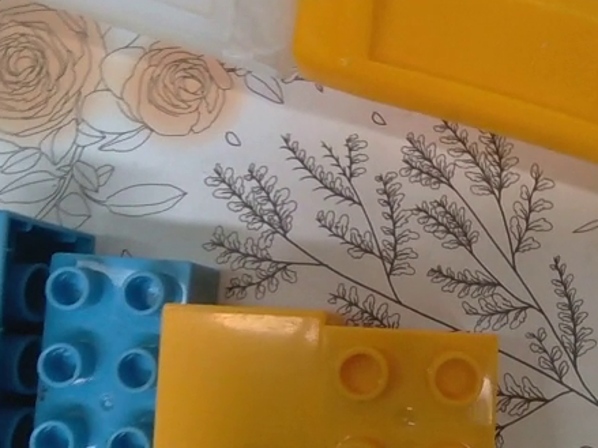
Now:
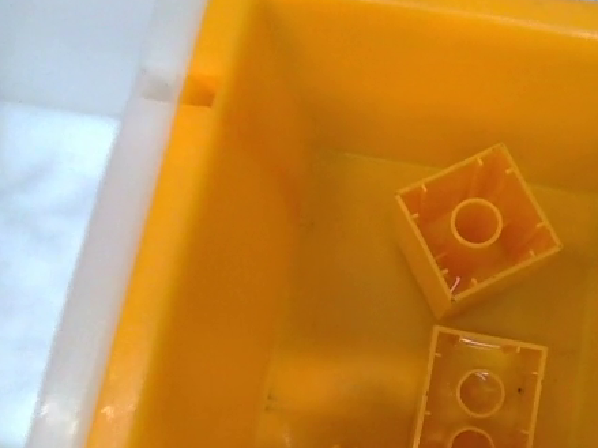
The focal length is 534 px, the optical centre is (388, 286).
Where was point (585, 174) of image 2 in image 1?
out of view
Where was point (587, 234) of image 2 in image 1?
out of view
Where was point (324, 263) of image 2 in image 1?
out of view
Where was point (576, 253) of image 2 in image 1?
out of view
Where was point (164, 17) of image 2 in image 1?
out of view
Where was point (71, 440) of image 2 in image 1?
out of view
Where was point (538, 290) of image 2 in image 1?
out of view
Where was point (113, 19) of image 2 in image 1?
out of view
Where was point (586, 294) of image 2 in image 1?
out of view
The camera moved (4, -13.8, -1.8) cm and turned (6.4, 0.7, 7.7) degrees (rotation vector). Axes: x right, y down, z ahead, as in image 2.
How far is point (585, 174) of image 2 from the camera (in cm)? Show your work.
In image 1: out of view, so can't triangulate
Depth ≈ 16.2 cm
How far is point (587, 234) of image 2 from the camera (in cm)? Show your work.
In image 1: out of view, so can't triangulate
Depth ≈ 17.5 cm
